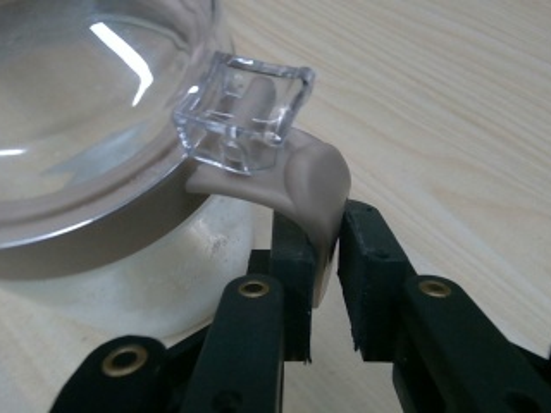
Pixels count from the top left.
Operator: How far is pixel <526, 197> from where the picture was taken, in m?
Robot: Approx. 0.170 meters
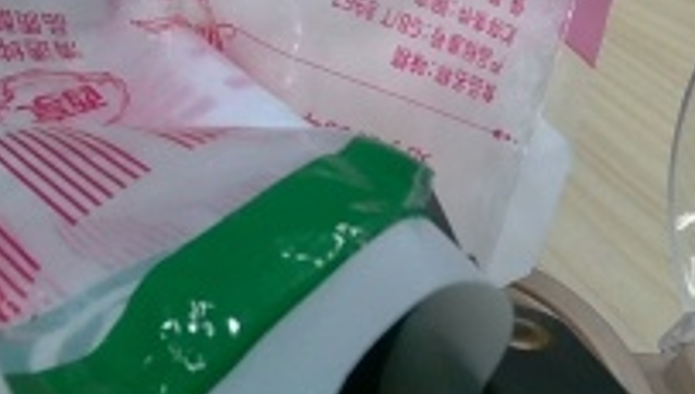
Operator: How far is pixel <631, 327> from where the picture was taken, in m?
Robot: Approx. 0.251 meters
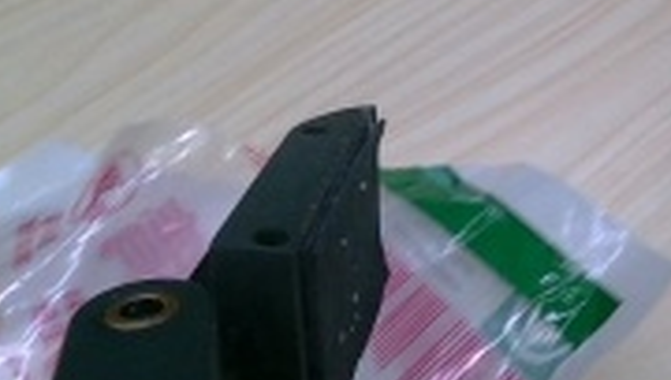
Operator: How far is pixel <538, 340> from where the picture was taken, in m?
Robot: Approx. 0.141 meters
